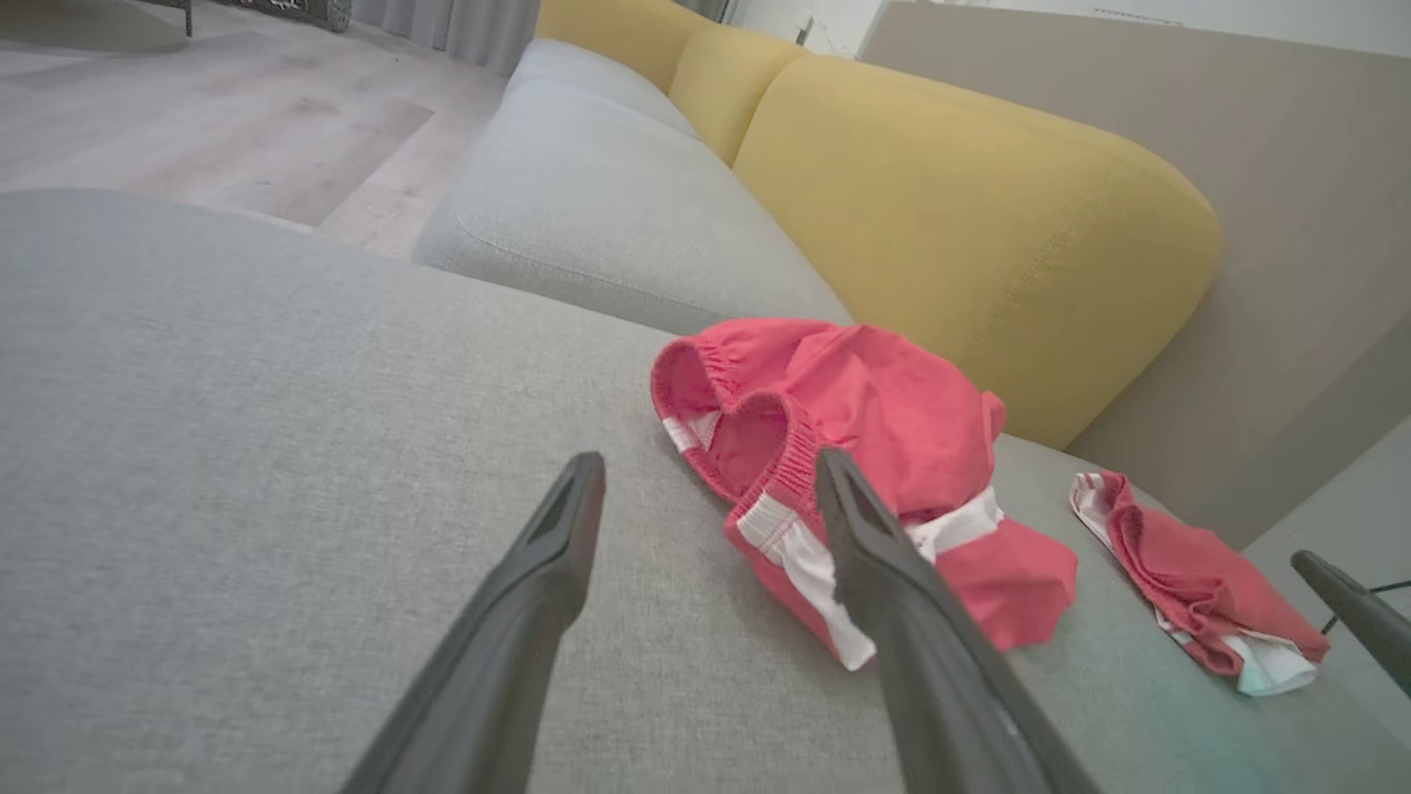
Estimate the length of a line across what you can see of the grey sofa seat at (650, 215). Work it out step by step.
Physical span ≈ 49.4 cm
Endpoints: (463, 164), (802, 257)
Span in pixels = √((802 - 463)² + (257 - 164)²) = 352 px
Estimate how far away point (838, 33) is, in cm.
178.3
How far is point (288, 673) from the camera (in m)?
0.147
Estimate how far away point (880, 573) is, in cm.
7.7
